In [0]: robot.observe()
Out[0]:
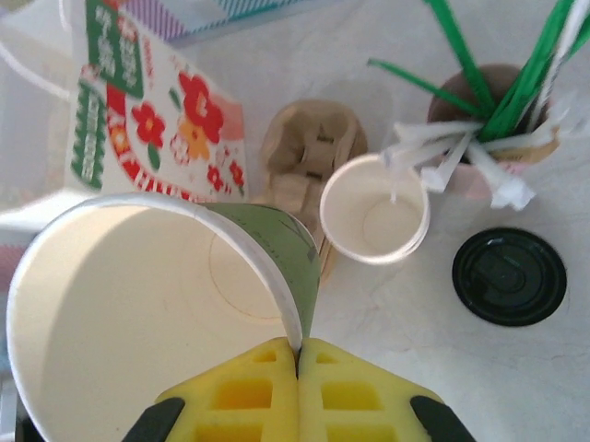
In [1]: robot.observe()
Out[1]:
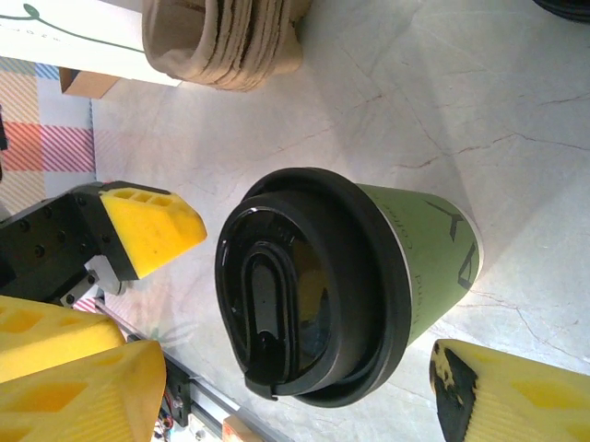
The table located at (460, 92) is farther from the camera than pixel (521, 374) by 0.12m.
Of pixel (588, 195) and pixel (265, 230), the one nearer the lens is pixel (265, 230).
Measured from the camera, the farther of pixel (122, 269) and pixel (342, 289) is pixel (122, 269).
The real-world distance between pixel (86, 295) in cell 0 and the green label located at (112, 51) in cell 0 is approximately 0.29m.
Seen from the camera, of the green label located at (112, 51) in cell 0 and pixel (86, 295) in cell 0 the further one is the green label located at (112, 51) in cell 0.
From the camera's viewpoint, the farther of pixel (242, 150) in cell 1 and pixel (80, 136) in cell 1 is pixel (80, 136) in cell 1.
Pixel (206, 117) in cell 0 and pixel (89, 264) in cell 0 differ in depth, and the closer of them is pixel (89, 264) in cell 0.
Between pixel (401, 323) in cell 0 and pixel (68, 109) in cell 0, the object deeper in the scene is pixel (401, 323) in cell 0.
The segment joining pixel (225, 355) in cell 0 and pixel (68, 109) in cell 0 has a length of 0.24m.
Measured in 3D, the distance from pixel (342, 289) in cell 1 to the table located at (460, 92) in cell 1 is 0.15m.
